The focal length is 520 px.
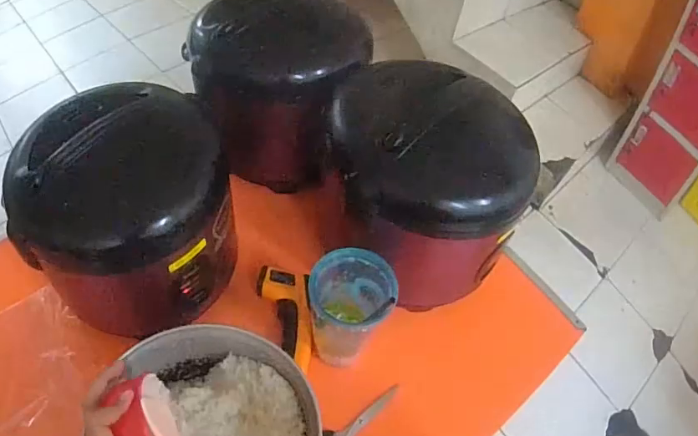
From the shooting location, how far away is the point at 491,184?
61.1cm

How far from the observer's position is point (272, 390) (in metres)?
0.51

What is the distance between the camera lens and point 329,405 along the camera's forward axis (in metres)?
0.60

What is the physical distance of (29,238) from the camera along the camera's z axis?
0.45 m

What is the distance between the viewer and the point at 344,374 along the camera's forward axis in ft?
2.04

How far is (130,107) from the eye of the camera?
1.591 feet

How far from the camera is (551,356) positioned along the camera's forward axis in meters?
0.68
